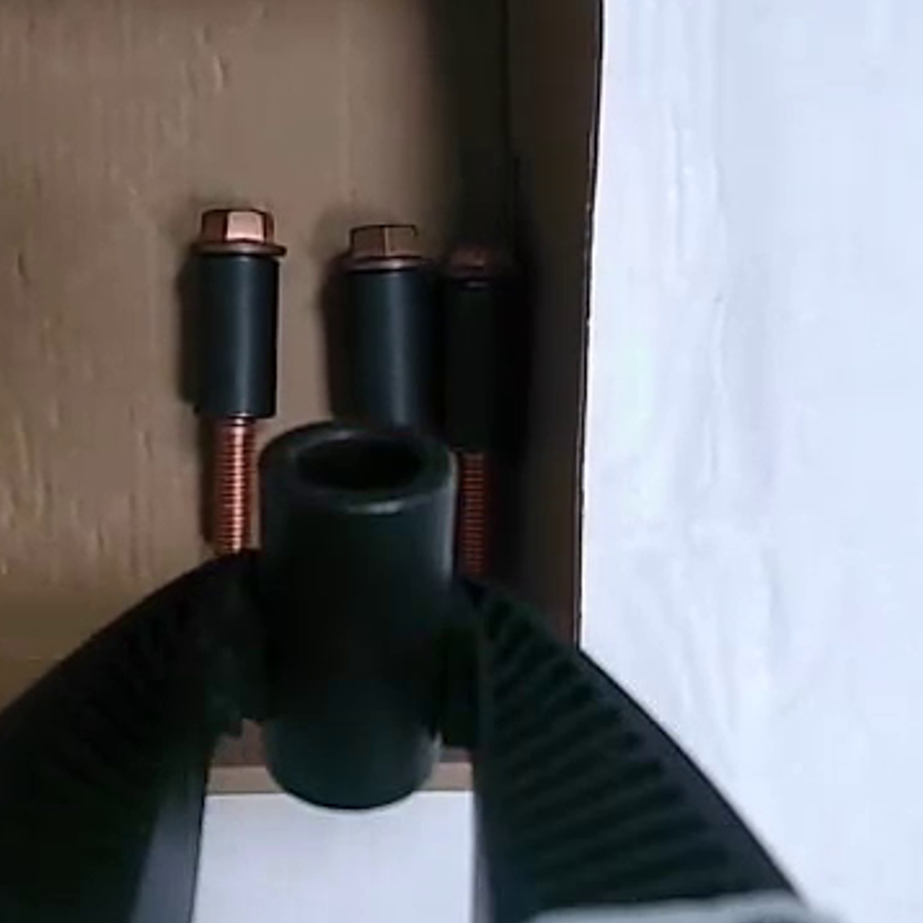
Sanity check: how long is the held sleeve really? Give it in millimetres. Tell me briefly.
About 44 mm.
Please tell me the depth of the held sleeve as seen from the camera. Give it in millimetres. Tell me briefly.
That's 116 mm.
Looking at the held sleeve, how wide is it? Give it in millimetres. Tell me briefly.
Just about 19 mm.
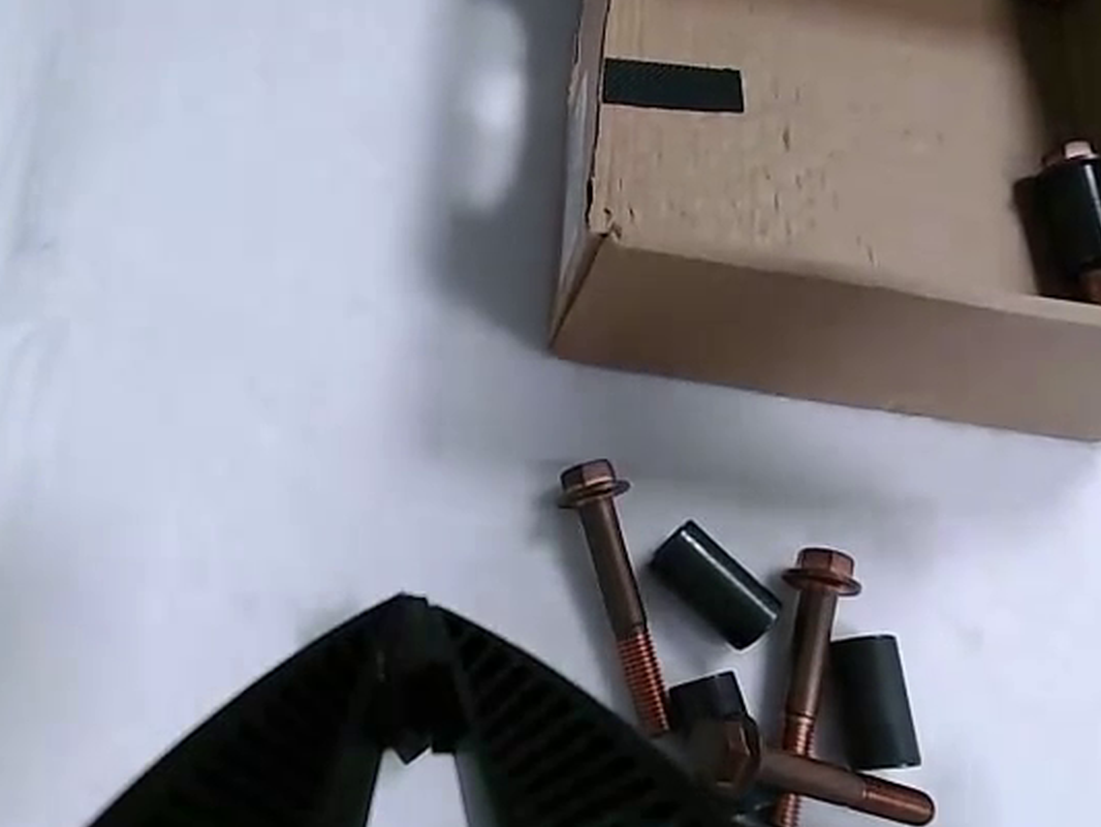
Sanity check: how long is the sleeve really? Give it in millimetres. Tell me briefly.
About 35 mm.
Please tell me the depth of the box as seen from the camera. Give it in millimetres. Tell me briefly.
That's 239 mm.
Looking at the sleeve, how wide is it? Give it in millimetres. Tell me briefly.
Just about 18 mm.
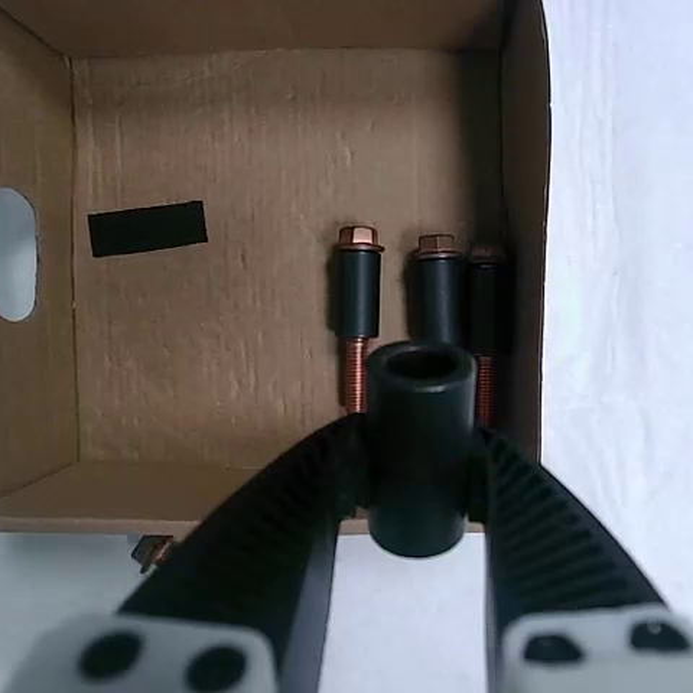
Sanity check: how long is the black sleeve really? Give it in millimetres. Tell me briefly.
About 44 mm.
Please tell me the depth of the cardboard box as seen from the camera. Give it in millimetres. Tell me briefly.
That's 230 mm.
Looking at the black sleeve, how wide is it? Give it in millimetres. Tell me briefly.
Just about 20 mm.
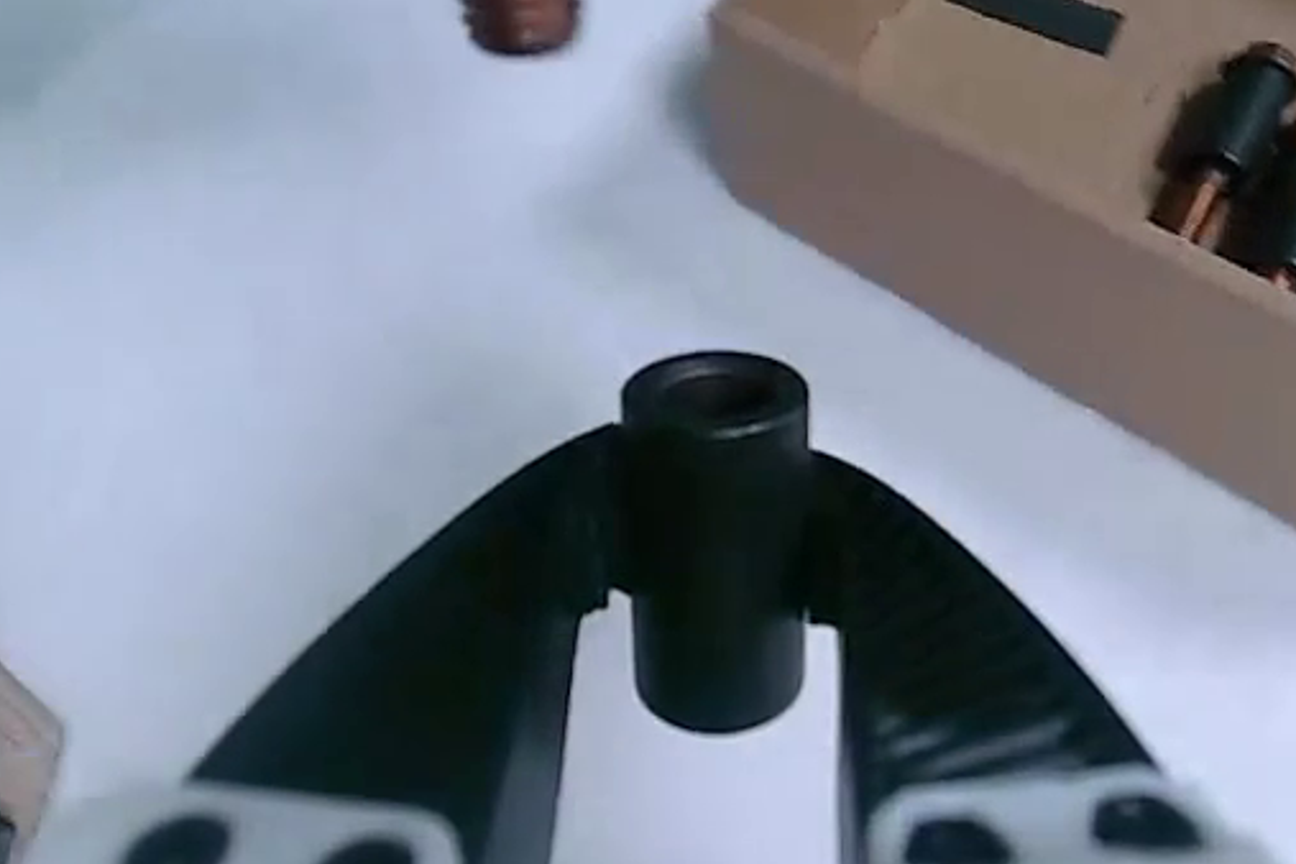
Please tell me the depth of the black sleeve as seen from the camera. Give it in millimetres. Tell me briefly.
That's 128 mm.
